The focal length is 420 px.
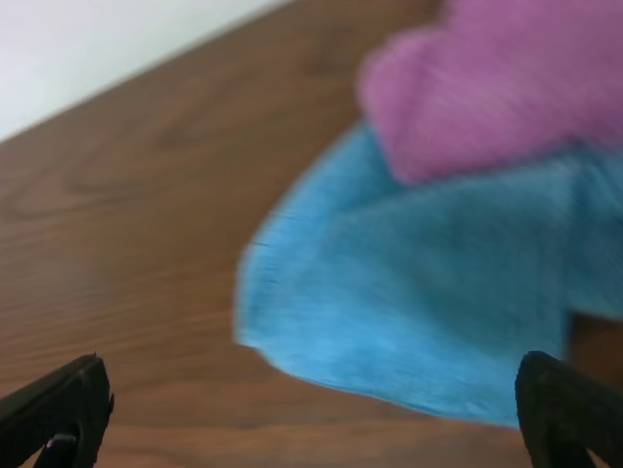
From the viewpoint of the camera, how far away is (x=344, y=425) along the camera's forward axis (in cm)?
20.1

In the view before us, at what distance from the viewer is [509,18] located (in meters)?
0.21

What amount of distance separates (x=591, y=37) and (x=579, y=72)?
1.8 cm

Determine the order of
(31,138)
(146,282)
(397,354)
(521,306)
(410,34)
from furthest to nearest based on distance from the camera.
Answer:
(31,138) → (146,282) → (410,34) → (397,354) → (521,306)

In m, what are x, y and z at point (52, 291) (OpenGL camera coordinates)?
(-0.202, -0.045, -0.324)

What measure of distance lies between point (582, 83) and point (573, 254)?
76mm

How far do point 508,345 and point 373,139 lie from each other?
0.12m

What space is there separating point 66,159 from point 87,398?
37.0 cm

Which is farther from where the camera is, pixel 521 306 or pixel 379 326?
pixel 379 326

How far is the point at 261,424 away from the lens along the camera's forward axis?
0.712ft

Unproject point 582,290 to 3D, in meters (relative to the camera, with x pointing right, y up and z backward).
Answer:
(0.105, -0.022, -0.164)

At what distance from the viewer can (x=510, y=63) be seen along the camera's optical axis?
0.20 meters

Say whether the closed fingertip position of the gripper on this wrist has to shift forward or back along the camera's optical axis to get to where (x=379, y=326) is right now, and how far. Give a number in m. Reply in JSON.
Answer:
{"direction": "forward", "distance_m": 0.101}

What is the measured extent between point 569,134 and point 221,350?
0.21 meters

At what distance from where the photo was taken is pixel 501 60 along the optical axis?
0.20 metres

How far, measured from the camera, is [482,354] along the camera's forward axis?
0.18m

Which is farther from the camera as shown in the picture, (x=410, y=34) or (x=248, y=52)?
(x=248, y=52)

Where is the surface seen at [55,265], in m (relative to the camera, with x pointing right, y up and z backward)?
(-0.206, -0.026, -0.335)

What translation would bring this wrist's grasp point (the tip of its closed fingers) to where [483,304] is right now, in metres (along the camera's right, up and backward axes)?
(0.073, 0.005, -0.082)

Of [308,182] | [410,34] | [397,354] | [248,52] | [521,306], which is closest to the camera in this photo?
[521,306]

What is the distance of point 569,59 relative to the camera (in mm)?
186

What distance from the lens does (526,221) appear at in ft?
0.54

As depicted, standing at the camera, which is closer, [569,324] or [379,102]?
[569,324]

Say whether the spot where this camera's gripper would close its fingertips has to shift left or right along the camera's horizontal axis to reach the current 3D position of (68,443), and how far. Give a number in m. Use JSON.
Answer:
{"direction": "left", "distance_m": 0.047}

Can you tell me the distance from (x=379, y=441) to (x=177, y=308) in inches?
5.79

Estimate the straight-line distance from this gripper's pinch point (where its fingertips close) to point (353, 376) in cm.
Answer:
11.6

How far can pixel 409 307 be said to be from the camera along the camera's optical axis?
0.622 ft
